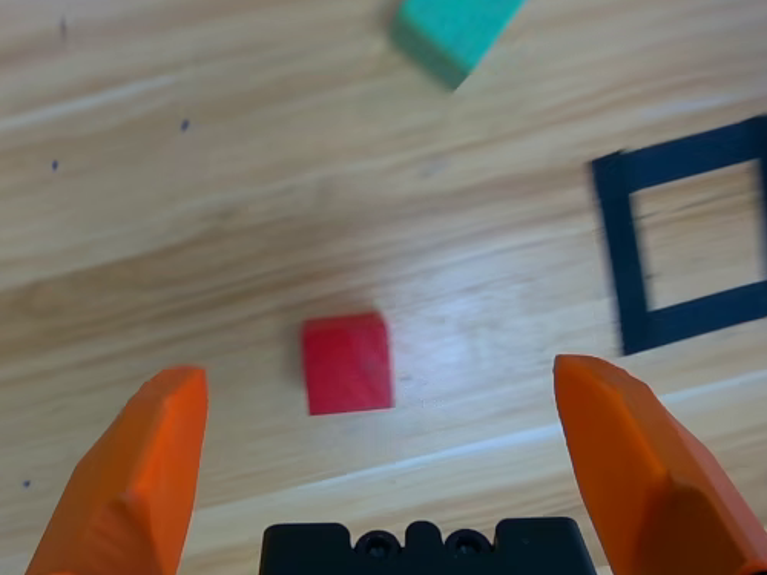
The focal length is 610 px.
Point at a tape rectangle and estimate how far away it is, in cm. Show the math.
Pixel: (618, 253)
Edge pixels: (686, 137), (719, 329)
Size in the image = sqrt((719 - 686)**2 + (329 - 137)**2) = 195 px
Actual size ~ 10.1 cm
Distance = focal length * actual size / size in the image = 610 * 10.1 / 195 = 31.6 cm
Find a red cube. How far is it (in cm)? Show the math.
Pixel: (347, 364)
Edge pixels: (305, 369), (391, 358)
Size in the image = sqrt((391 - 305)**2 + (369 - 358)**2) = 87 px
Actual size ~ 4.0 cm
Distance = focal length * actual size / size in the image = 610 * 4.0 / 87 = 28.0 cm
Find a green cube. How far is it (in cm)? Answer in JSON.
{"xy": [457, 19], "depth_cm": 24.9}
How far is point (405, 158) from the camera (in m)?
0.299
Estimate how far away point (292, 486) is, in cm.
32.8
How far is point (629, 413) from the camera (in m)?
0.109
